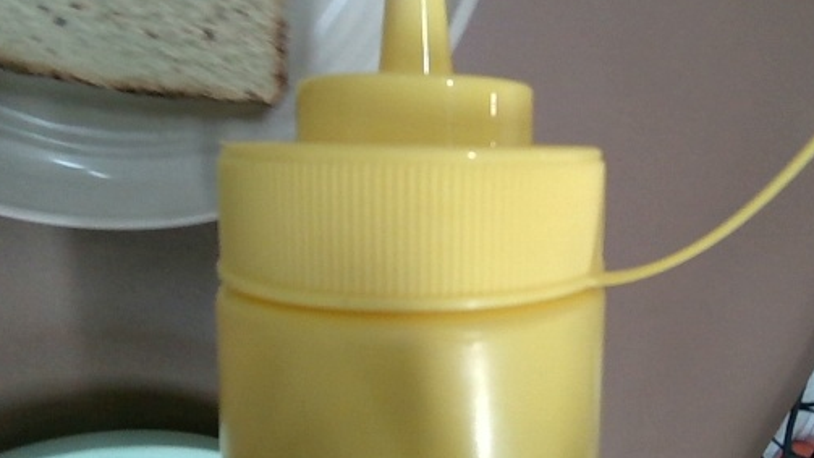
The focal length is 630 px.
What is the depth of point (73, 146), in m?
0.183
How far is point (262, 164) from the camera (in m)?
0.074
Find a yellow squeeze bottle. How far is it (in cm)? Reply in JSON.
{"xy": [410, 301], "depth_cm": 7.0}
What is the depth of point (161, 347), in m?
0.242
